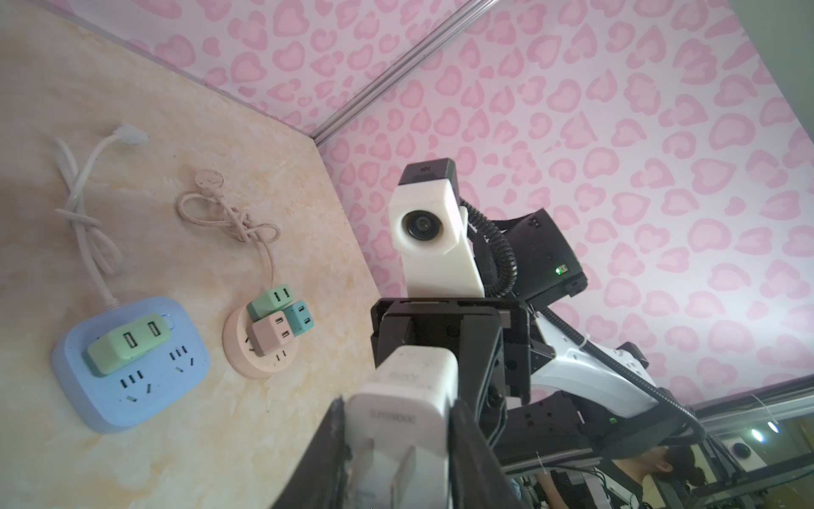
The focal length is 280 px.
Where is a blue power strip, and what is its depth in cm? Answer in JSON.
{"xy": [117, 400], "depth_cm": 24.0}
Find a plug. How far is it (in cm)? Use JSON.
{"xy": [131, 340], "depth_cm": 23.0}
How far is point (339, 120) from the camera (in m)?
0.847
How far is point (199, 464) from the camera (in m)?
0.294
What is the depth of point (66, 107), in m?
0.327
